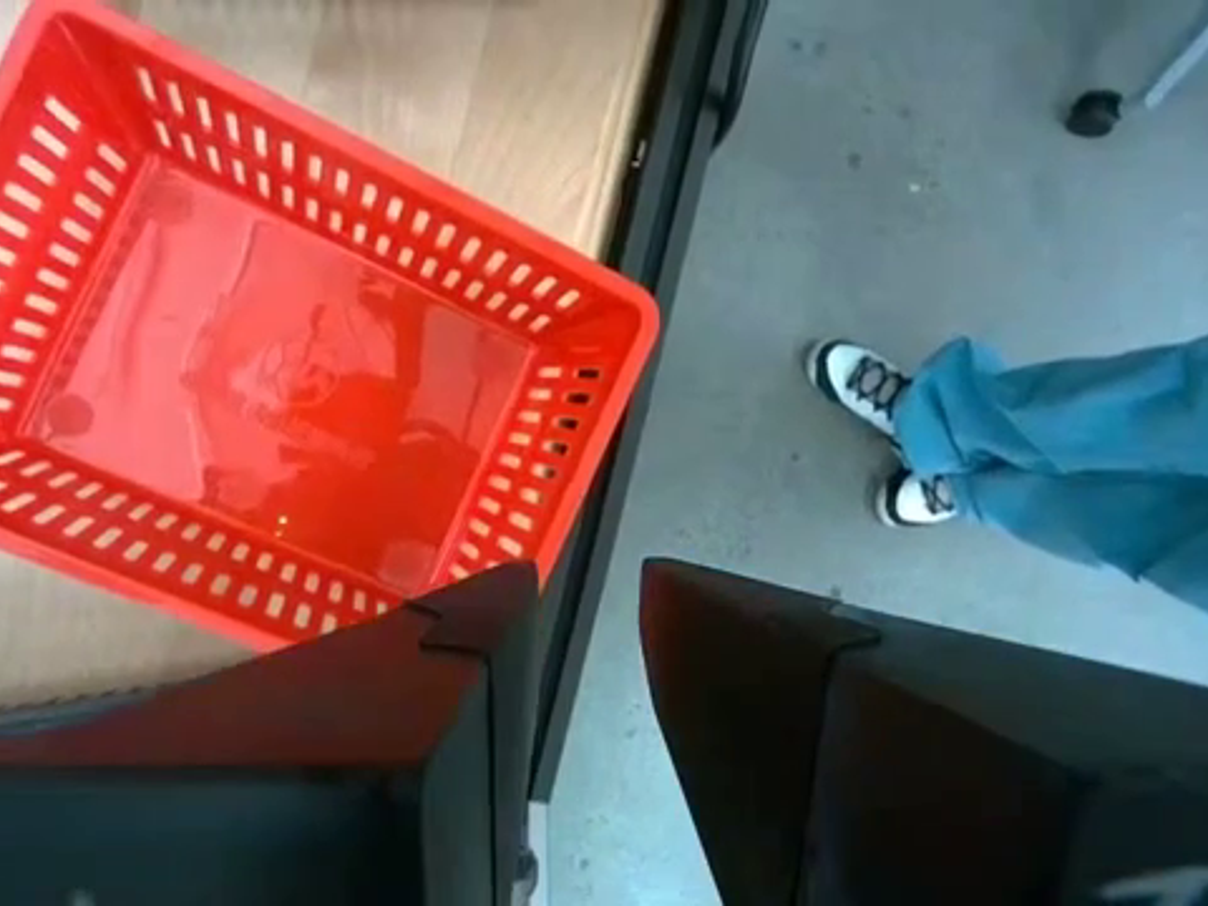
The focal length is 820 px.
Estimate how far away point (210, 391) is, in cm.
23.8
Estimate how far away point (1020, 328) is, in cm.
121.8
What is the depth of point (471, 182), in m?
0.252
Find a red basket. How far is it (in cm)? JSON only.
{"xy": [242, 378], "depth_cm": 24.0}
